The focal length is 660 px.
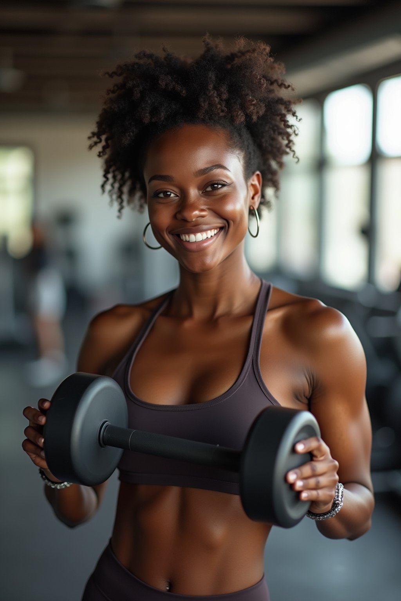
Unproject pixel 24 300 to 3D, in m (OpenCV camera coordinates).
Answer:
(-1.83, 0.00, 6.80)

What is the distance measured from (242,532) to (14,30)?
4.60m

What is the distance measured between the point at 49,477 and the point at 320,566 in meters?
1.75

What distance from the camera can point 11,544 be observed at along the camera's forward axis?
8.68ft

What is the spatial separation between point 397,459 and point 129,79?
253cm

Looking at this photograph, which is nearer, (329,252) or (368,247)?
(368,247)

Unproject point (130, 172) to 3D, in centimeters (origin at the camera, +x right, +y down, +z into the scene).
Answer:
(-14, -26, 134)

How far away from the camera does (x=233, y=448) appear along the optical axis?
0.99 metres

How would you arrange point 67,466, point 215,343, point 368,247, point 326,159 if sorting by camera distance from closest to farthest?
point 67,466, point 215,343, point 368,247, point 326,159

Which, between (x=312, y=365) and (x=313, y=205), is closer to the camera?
(x=312, y=365)

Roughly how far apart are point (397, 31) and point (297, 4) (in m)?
0.76

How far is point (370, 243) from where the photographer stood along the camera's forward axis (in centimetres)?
489

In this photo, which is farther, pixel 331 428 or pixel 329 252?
pixel 329 252

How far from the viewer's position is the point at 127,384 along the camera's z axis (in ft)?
3.58

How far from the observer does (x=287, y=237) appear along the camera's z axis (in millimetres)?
7000

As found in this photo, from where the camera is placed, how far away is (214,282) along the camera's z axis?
1175 millimetres

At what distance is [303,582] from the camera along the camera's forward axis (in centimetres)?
240

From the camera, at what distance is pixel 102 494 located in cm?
130

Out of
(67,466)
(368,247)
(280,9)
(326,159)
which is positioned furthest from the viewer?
(326,159)

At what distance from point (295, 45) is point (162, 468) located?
4338 mm

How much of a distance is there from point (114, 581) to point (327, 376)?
1.59 feet

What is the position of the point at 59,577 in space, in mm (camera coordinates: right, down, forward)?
(-520, 1021, 2414)

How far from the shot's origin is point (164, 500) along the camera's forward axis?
1041 millimetres
